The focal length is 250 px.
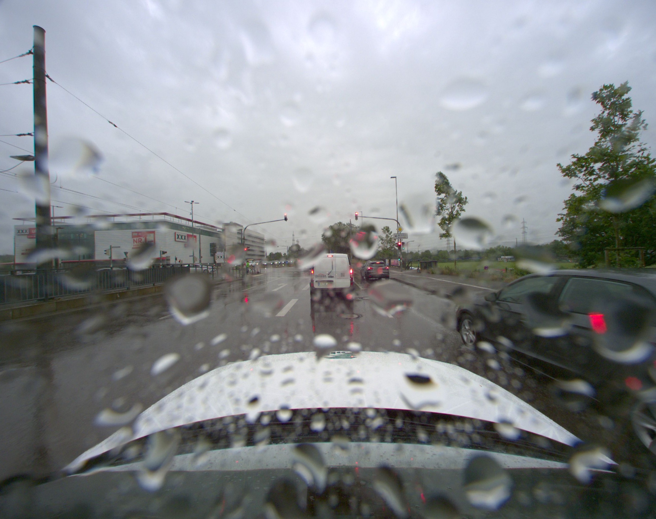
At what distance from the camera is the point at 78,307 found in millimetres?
7792

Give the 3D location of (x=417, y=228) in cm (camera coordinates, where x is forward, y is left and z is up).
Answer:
(2613, -909, 311)

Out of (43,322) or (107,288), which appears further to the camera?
(107,288)

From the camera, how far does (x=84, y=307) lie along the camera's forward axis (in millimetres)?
7850

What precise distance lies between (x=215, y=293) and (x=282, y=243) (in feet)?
115

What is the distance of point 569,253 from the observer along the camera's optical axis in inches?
1352

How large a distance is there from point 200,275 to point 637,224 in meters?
45.1

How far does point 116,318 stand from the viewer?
9.37 m

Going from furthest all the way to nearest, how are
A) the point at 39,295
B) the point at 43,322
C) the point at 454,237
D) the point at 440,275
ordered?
the point at 454,237
the point at 440,275
the point at 39,295
the point at 43,322

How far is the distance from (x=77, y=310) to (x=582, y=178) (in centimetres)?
1765

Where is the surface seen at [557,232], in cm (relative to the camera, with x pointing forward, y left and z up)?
(3493, -3207, 356)

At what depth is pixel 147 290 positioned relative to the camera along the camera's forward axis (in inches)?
433

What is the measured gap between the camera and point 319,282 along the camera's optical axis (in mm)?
9523

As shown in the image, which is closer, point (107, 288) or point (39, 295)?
point (39, 295)

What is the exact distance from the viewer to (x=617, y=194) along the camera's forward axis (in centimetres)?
908

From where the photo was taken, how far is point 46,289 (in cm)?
721

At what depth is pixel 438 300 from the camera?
8.84m

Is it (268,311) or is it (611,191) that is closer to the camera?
(268,311)

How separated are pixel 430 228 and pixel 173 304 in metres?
23.3

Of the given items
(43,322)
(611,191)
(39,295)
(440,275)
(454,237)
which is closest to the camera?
(43,322)

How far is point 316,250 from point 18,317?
8.41 m

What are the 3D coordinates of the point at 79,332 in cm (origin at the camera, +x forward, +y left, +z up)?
(803, 827, -241)

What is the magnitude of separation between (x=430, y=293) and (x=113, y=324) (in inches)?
505
